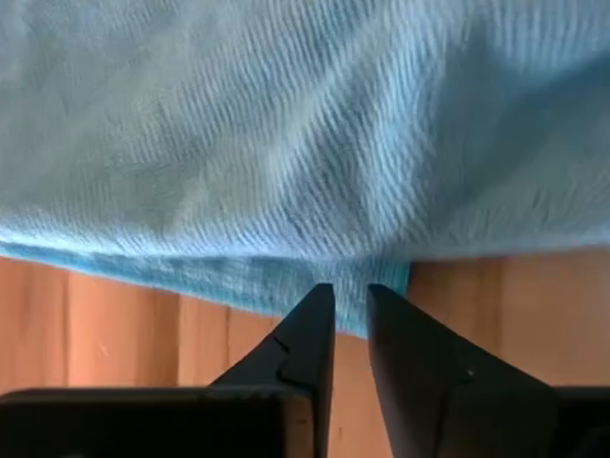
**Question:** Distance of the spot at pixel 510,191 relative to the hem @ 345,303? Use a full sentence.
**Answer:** The distance separating the hem @ 345,303 and the spot at pixel 510,191 is roughly 2.0 inches.

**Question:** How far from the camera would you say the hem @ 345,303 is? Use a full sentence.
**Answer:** The estimated depth of the hem @ 345,303 from the camera is 4.4 inches.

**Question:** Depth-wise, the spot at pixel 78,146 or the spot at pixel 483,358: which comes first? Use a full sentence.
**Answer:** Measured from the camera, the closer of the spot at pixel 78,146 and the spot at pixel 483,358 is the spot at pixel 483,358.

